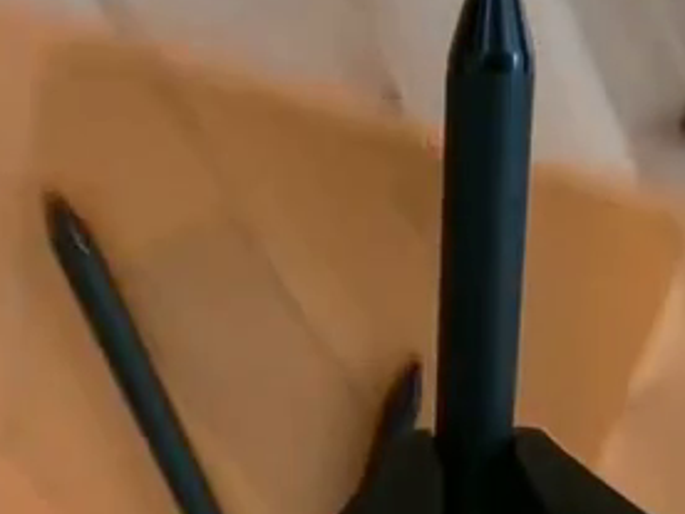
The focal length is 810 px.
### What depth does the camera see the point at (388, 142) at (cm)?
Roughly 20.0 centimetres.

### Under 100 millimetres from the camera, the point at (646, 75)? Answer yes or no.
no

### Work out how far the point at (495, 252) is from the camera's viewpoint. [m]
The point at (495, 252) sits about 0.083 metres away.

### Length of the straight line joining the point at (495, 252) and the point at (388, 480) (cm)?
The distance is about 2.7 centimetres.

